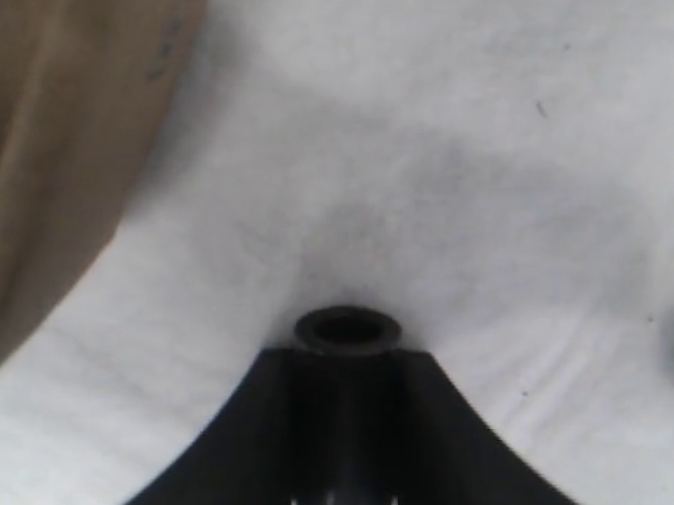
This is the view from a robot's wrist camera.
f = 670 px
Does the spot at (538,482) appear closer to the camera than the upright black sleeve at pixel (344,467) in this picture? yes
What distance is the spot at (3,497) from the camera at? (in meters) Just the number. 0.13
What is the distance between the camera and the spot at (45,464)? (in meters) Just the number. 0.13
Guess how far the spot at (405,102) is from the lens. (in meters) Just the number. 0.11
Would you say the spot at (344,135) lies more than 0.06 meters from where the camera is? yes
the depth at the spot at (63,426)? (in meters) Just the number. 0.12
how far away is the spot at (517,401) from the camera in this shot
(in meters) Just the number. 0.12
